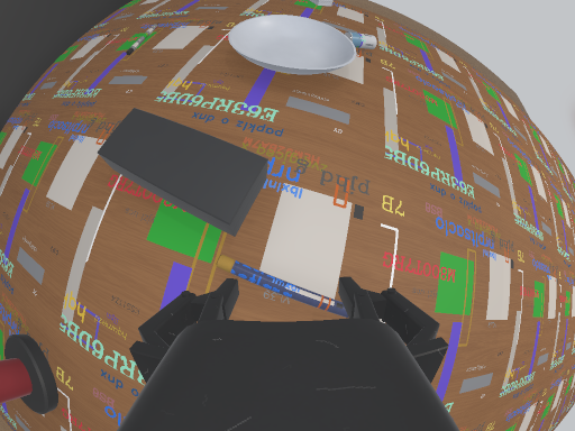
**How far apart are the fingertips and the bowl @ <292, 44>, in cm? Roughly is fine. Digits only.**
31

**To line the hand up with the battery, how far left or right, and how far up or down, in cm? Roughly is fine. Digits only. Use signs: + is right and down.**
(+11, -28)

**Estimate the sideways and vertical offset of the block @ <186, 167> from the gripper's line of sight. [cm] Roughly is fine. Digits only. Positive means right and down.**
(-7, -7)

